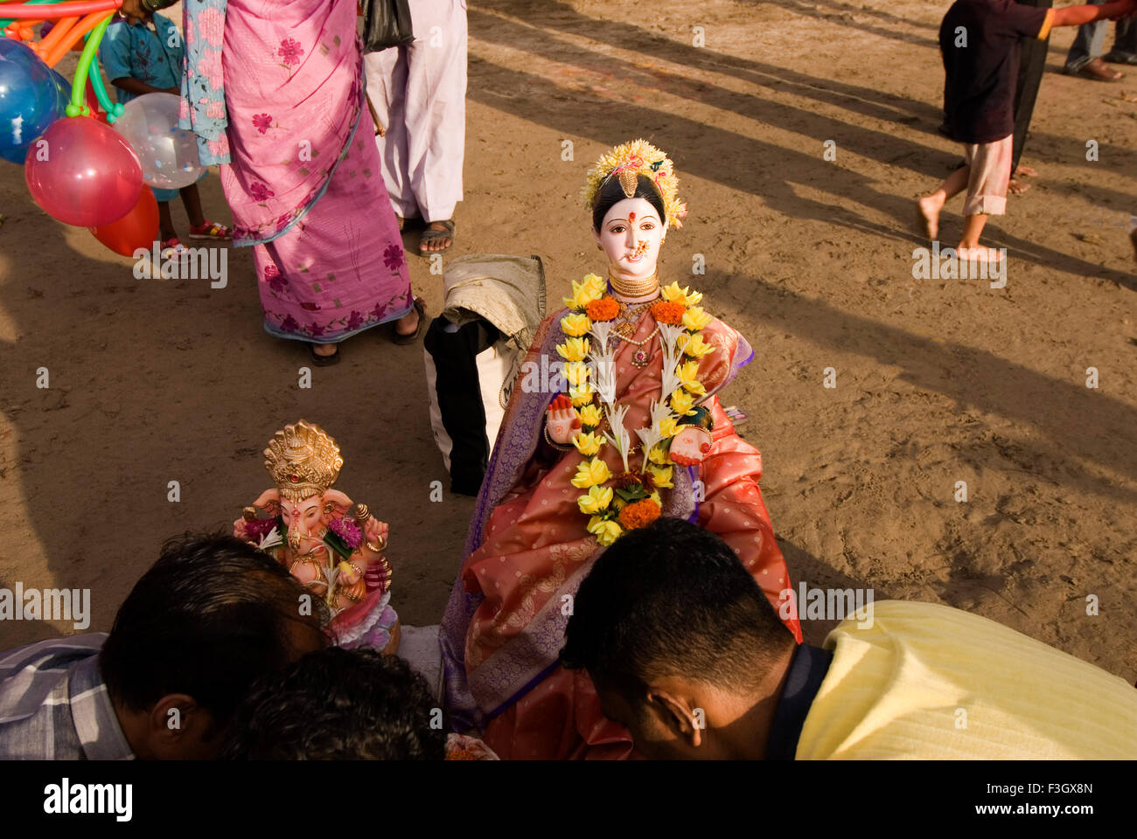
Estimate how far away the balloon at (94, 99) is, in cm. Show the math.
Opposite edges: (86, 79), (107, 123)
Physical size ≈ 25.2 cm
Apparent size = √((107 - 86)² + (123 - 79)²) = 49 px
Focal length ≈ 930 px
Depth = focal length × physical size / apparent size = 930 × 25.2 / 49 = 478.3 cm
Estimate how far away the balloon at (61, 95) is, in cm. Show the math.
Opposite edges: (51, 68), (61, 116)
Physical size ≈ 23.0 cm
Apparent size = √((61 - 51)² + (116 - 68)²) = 49 px
Depth = focal length × physical size / apparent size = 930 × 23.0 / 49 = 436.5 cm
